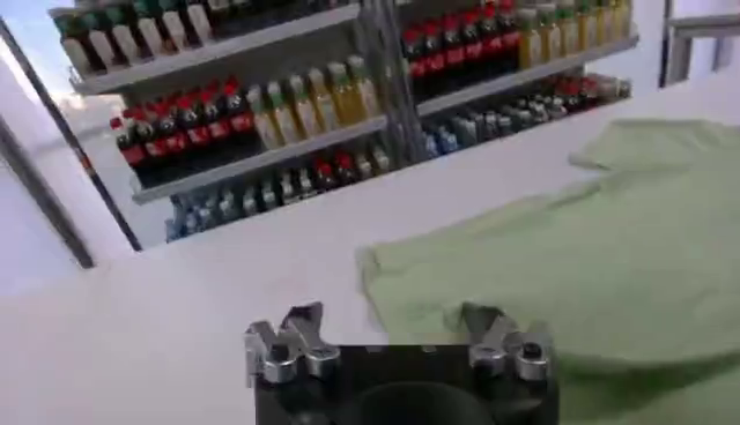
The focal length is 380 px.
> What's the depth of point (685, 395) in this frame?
approx. 0.8 feet
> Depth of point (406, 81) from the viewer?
approx. 4.0 feet
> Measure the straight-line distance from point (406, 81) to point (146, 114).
approx. 2.8 feet
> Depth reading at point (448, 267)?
approx. 1.3 feet
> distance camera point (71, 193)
approx. 5.8 feet
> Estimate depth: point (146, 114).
approx. 4.0 feet
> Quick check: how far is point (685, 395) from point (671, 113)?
approx. 1.7 feet
